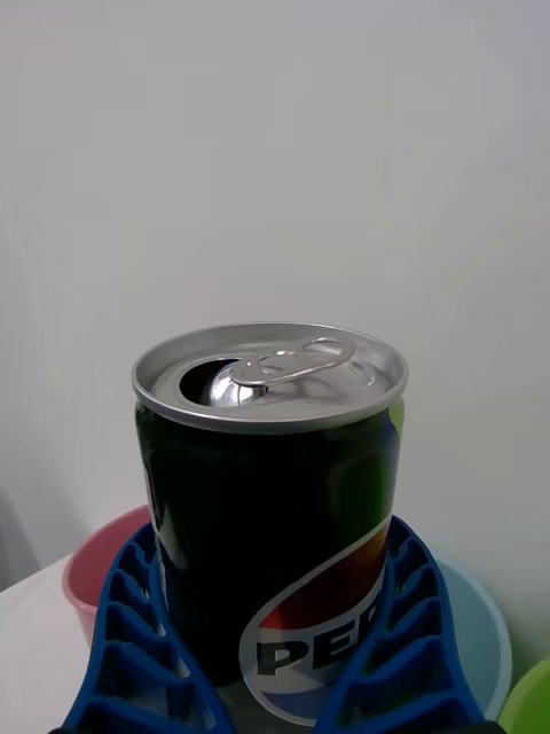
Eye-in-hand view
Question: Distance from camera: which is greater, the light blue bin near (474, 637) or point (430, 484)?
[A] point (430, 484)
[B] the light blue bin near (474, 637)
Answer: A

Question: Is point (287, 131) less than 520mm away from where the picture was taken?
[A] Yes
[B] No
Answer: A

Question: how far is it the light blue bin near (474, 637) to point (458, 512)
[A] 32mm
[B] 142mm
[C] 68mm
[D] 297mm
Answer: C

